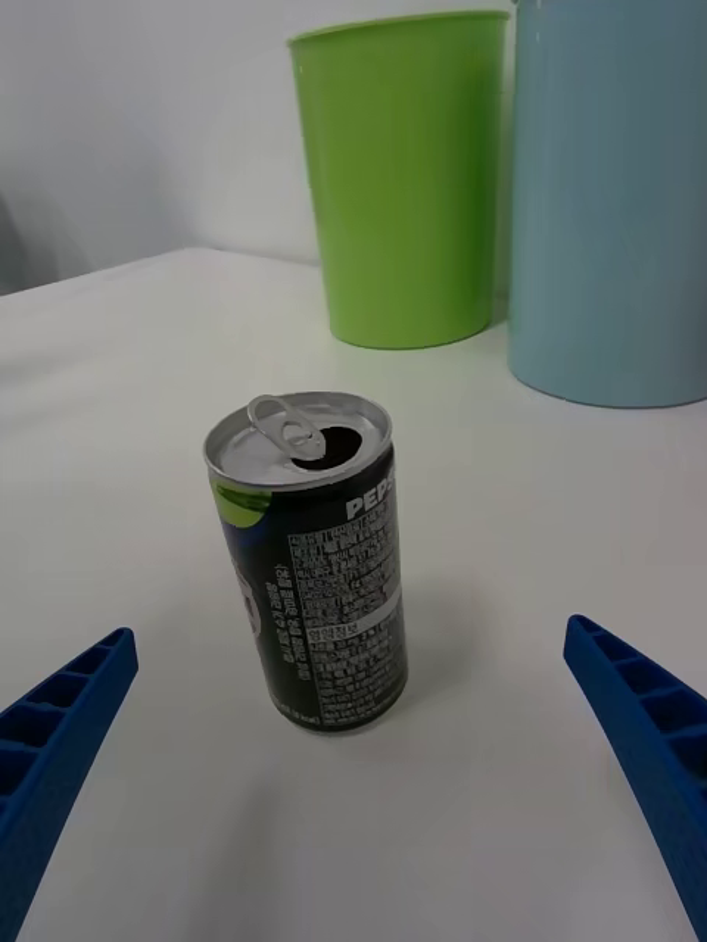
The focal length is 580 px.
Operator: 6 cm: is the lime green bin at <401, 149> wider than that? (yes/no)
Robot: Yes.
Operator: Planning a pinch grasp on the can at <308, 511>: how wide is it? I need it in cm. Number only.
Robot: 4.7
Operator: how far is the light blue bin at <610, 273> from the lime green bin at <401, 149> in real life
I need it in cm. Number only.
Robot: 17.5
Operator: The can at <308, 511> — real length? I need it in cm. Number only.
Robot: 11.2
